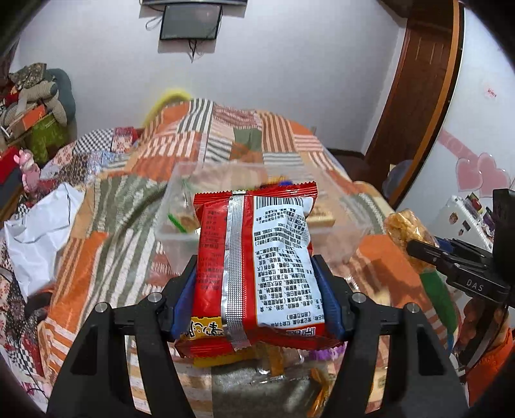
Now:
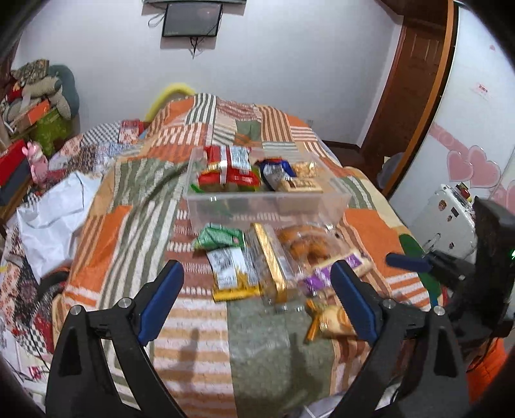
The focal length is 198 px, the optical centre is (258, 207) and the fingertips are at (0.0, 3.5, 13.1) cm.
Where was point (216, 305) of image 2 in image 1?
[198, 371]
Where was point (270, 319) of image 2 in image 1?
[264, 389]
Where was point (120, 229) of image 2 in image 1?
[94, 261]
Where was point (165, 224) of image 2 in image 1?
[142, 260]
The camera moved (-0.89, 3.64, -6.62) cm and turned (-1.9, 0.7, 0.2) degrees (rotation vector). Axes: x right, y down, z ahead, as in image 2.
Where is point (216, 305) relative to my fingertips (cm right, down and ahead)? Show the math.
Same point in image 1: (198, 371)
Lens distortion: too large to triangulate
Depth: about 19.9 cm
Right of the camera: about -4.7 cm
Down from the camera: about 11.0 cm
Offset = (right, down, depth) - fingertips = (-4.7, 11.0, 19.9) - (0.0, 3.5, 13.1) = (-4.7, 7.5, 6.8) cm
If I closed now, would that point be between the fingertips? no
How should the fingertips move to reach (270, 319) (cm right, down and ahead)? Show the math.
Same point in image 1: (264, 389)
Lens distortion: too large to triangulate
Depth: about 19.3 cm
Right of the camera: about 1.4 cm
Down from the camera: about 12.3 cm
Offset = (right, down, depth) - fingertips = (1.4, 12.3, 19.3) - (0.0, 3.5, 13.1) = (1.4, 8.8, 6.2) cm
If I closed now, would that point be between the fingertips? no
